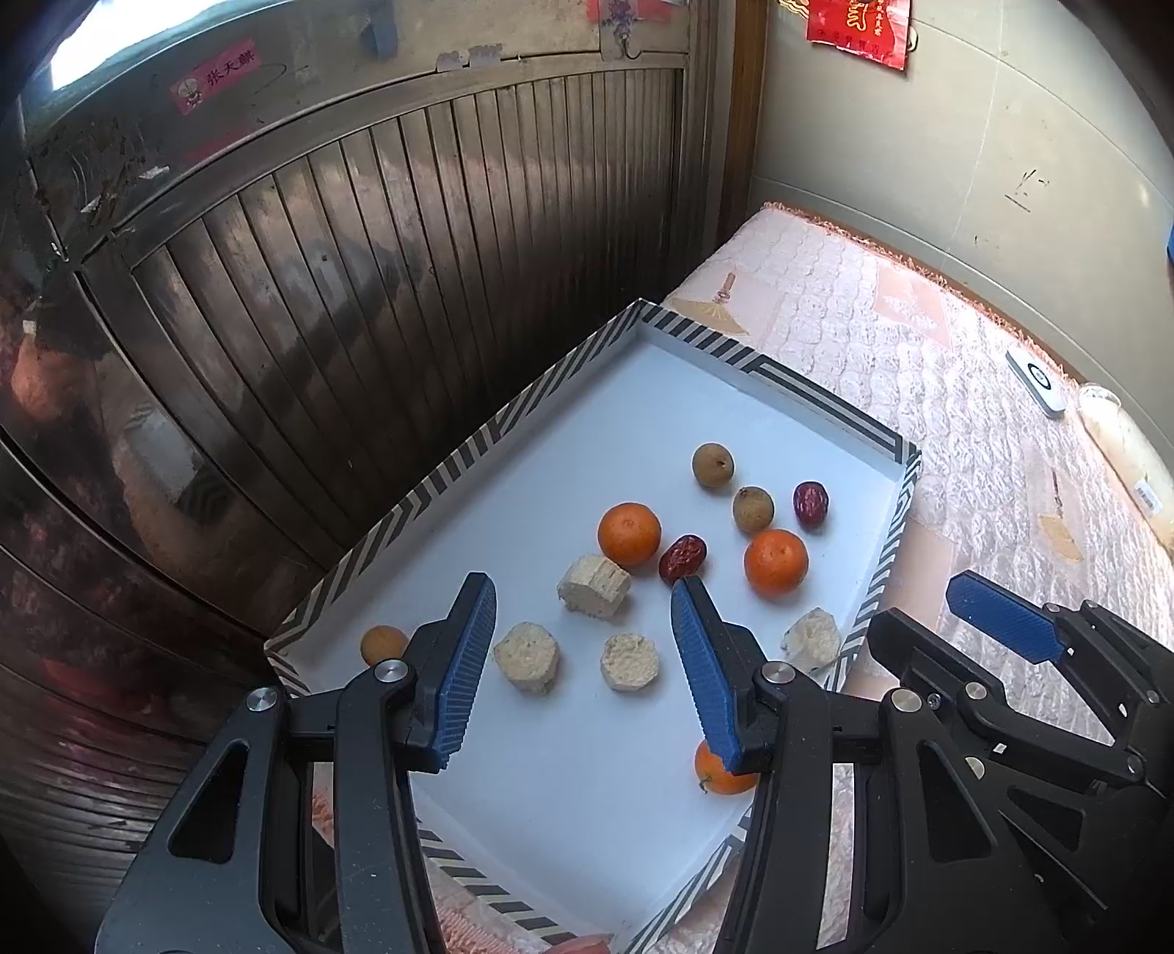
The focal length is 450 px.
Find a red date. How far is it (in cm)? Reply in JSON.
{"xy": [682, 557], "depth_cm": 21.8}
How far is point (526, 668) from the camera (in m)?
0.188
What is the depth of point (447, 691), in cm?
7.3
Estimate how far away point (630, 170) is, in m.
0.429
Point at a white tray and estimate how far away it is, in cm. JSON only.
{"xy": [660, 381], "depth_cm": 30.7}
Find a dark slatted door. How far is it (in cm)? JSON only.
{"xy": [367, 293], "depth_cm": 24.6}
